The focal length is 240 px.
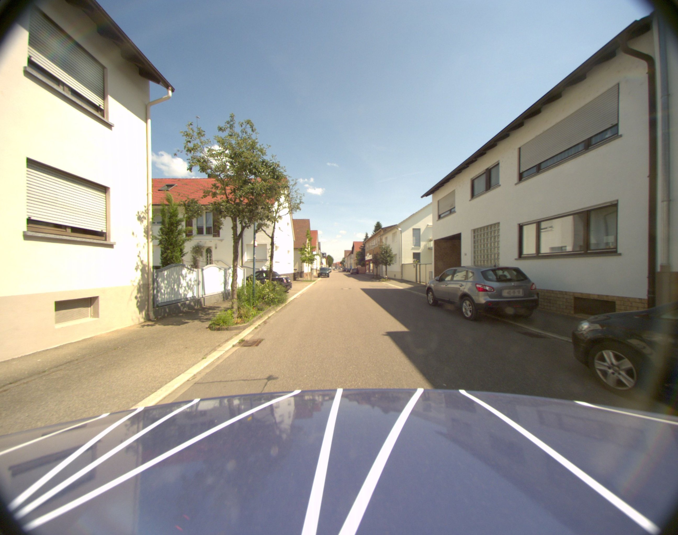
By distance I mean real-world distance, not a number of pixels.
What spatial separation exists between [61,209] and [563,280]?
40.1 feet

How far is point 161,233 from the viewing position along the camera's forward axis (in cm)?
857

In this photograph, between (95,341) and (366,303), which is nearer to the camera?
(95,341)

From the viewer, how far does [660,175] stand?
475 cm

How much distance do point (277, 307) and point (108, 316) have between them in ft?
16.2

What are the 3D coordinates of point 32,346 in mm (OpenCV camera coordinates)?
(-5227, 1288, 4037)

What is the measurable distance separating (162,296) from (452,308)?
10.1m

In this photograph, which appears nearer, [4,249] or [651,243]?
[4,249]

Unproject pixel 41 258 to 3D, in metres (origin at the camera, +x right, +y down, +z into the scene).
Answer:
(-5.24, -0.21, 4.17)

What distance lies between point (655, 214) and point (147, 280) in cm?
1184

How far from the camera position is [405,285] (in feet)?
64.9

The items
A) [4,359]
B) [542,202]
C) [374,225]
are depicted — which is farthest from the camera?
[374,225]

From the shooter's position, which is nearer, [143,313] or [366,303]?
[143,313]

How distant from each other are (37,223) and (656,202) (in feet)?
38.7

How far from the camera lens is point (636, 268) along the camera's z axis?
5268 millimetres

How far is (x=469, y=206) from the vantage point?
11873 mm

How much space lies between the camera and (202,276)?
30.1 ft

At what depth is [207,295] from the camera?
31.2 ft

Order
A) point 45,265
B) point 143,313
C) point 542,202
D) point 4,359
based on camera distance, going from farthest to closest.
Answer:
point 542,202
point 143,313
point 45,265
point 4,359

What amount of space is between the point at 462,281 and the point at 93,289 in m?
9.67

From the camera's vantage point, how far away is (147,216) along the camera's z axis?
6.42 meters

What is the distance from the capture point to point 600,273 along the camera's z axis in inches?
236

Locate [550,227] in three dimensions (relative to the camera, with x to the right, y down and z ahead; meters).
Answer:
(7.04, -1.43, 7.96)
